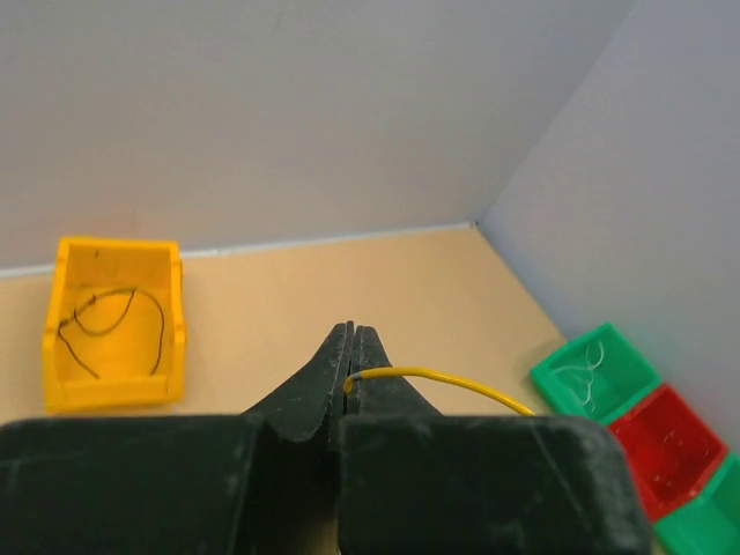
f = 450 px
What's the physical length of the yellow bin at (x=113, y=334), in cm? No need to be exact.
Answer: 18
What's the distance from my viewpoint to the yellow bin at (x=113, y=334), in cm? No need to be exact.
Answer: 51
